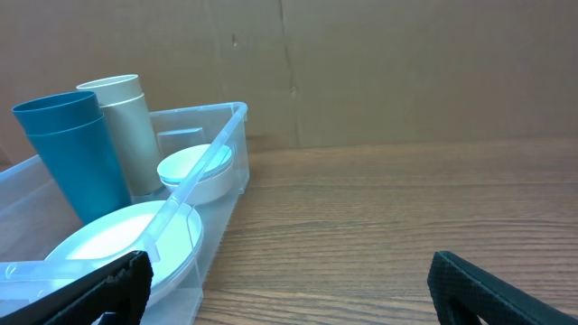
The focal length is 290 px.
I need to point straight at the container seen at (31, 278). How much left/right, how much up/down?
left: 0.173 metres, then down: 0.083 metres
How much does the wrist need to advance for the fingertips to be even with the dark blue cup seen at (55, 113)?
0.265 metres
tcp to the container seen at (31, 278) along the approach axis, how far
0.073 metres
